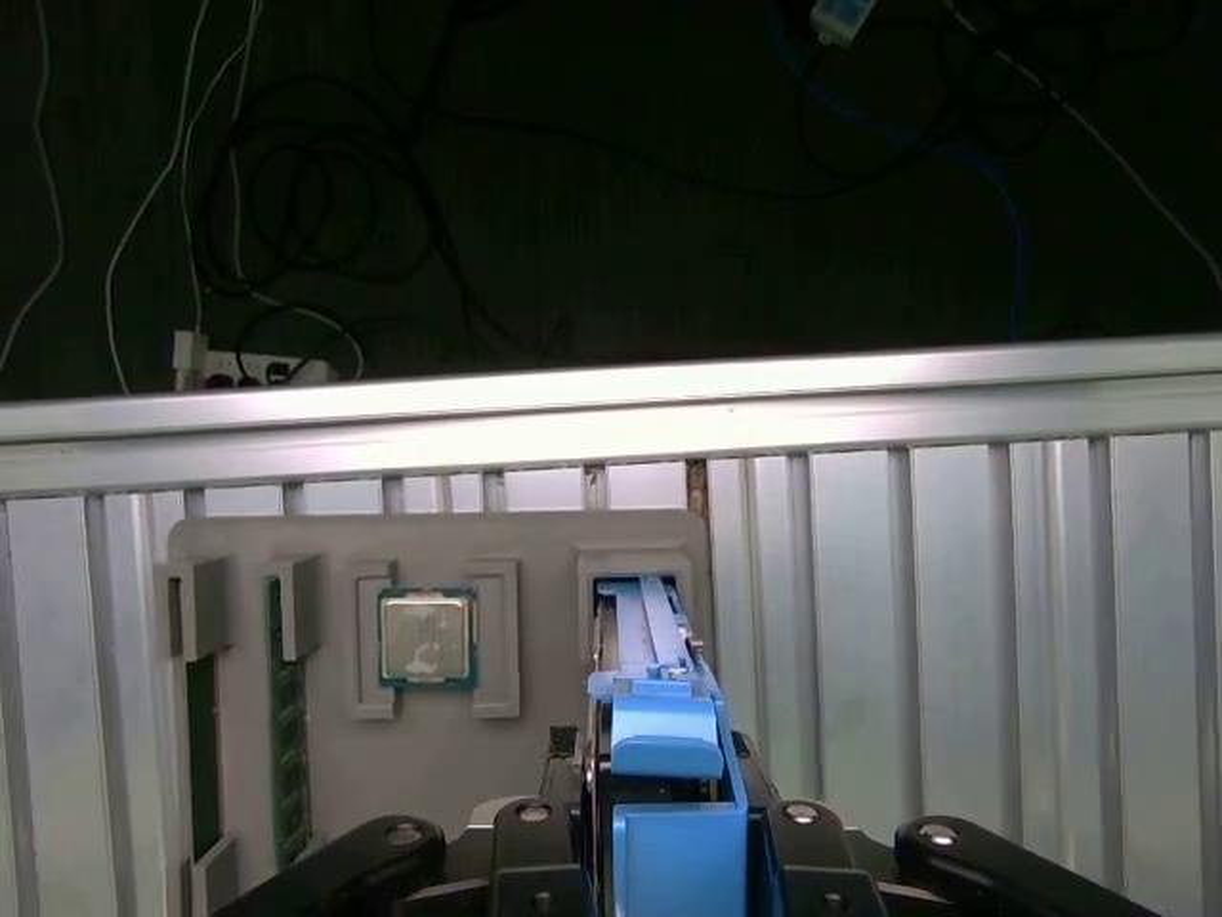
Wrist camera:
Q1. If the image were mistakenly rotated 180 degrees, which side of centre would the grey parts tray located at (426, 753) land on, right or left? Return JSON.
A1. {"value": "right"}

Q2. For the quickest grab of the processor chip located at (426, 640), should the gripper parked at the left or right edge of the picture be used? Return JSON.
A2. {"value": "left"}

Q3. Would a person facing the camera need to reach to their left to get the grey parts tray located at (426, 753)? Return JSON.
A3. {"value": "no"}

